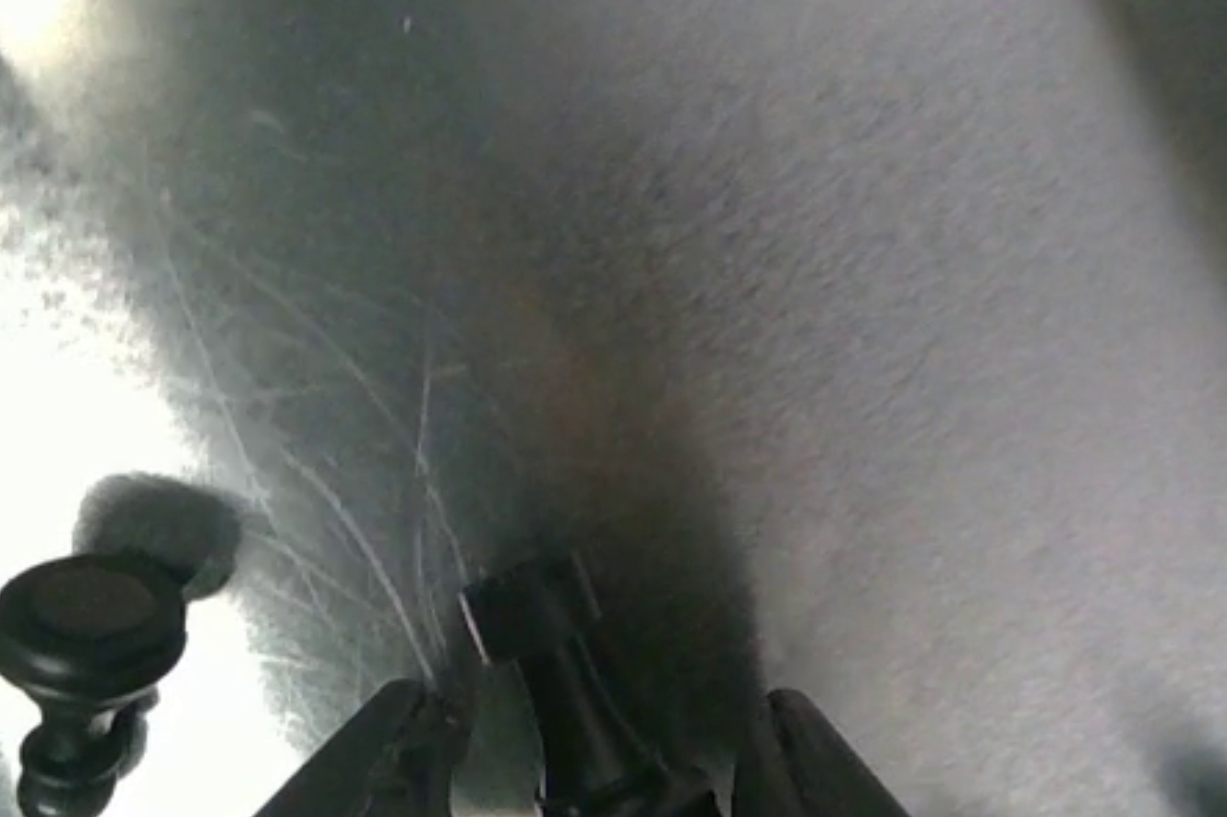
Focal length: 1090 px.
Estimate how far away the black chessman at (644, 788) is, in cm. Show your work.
Physical span ~ 1.5 cm
Opposite edges: (534, 814), (704, 775)
Span in the image = sqrt((704 - 534)**2 + (814 - 775)**2) = 174 px
Distance from the camera = focal length * physical span / span in the image = 1090 * 1.5 / 174 = 9.4 cm
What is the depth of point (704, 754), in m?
0.103
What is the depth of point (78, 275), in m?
0.099
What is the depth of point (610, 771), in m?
0.093
